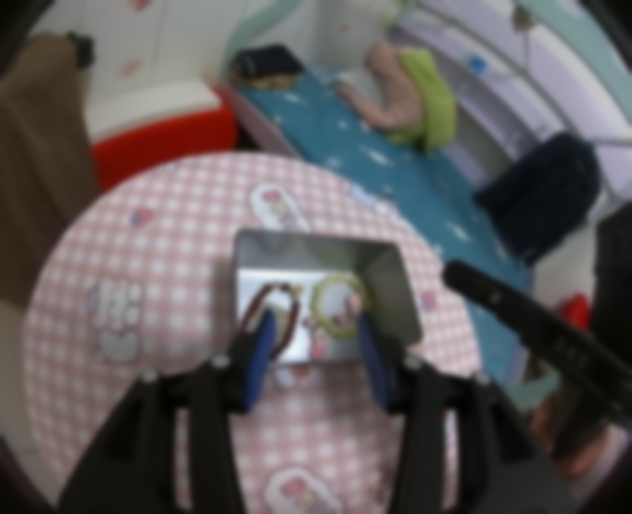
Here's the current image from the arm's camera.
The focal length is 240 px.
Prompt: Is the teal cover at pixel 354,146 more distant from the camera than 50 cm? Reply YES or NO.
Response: YES

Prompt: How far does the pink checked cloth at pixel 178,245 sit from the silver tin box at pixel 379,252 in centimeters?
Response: 19.0

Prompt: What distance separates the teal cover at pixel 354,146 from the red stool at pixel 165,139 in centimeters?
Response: 79.8

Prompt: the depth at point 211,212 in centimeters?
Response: 23.2

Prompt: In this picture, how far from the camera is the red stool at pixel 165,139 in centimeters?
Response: 76.3

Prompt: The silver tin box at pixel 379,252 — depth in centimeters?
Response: 22.4

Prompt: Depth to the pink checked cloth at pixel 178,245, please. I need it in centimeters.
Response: 20.3

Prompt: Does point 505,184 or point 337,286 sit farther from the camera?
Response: point 505,184

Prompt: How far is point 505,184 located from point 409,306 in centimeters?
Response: 135.8

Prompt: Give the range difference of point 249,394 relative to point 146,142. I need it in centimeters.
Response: -63.5

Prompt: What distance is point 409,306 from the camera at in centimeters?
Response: 19.3

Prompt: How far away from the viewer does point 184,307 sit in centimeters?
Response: 18.0

